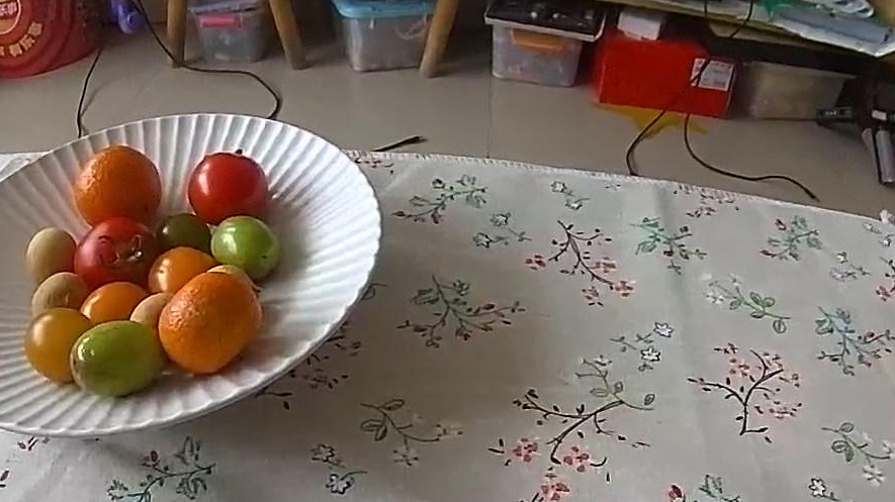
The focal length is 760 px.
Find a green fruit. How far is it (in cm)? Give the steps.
Position in the image: (113, 356)
Endpoints: (111, 323), (123, 395)
Apparent size = sqrt((123 - 111)**2 + (395 - 323)**2) = 73 px
Physical size ~ 2.6 cm
Distance = focal length * physical size / apparent size = 760 * 2.6 / 73 = 27.1 cm
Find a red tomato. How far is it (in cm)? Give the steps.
Position in the image: (226, 183)
Endpoints: (188, 193), (266, 180)
Apparent size = sqrt((266 - 188)**2 + (193 - 180)**2) = 79 px
Physical size ~ 3.5 cm
Distance = focal length * physical size / apparent size = 760 * 3.5 / 79 = 33.7 cm
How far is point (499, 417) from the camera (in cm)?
29.0
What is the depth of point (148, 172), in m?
0.32
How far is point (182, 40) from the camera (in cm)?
117.6
